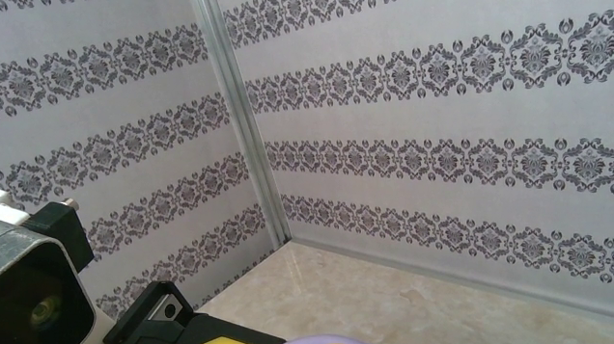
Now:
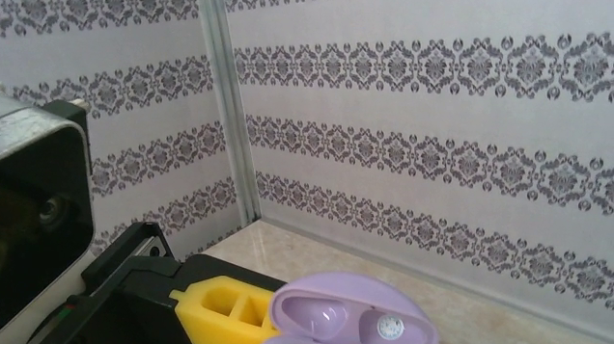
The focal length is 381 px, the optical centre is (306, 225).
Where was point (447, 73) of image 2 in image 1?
[451, 75]
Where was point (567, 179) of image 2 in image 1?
[593, 164]
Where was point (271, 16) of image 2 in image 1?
[275, 47]
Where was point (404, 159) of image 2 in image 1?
[422, 165]
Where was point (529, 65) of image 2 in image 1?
[533, 54]
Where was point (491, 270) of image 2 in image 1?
[529, 266]
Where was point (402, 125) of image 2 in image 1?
[414, 132]
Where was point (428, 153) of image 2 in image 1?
[444, 156]
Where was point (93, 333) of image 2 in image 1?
moved
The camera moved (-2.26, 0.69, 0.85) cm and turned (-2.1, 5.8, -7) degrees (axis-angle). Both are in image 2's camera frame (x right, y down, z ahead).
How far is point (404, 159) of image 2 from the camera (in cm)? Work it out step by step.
In image 1: (422, 165)
Lens distortion: small
Without the rotation = (422, 165) rotated by (2.1, -5.8, 7) degrees = (389, 164)
Shift in x = 389 - 404 = -15 px
Pixels from centre = 389 - 306 = 83 px
Depth = (focal length * move right - pixels from centre * move ahead) / shift = (381 * (-2.26) - 83 * 0.85) / (-15) = (-861.06 - 70.55) / (-15) = -931.61 / (-15) = 62.1 cm
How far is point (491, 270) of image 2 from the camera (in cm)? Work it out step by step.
In image 1: (529, 266)
Lens distortion: small
Without the rotation = (529, 266) rotated by (2.1, -5.8, 7) degrees = (474, 273)
Shift in x = 474 - 491 = -17 px
Pixels from centre = 474 - 306 = 168 px
Depth = (focal length * move right - pixels from centre * move ahead) / shift = (381 * (-2.26) - 168 * 0.85) / (-17) = (-861.06 - 142.8) / (-17) = -1003.86 / (-17) = 59.1 cm
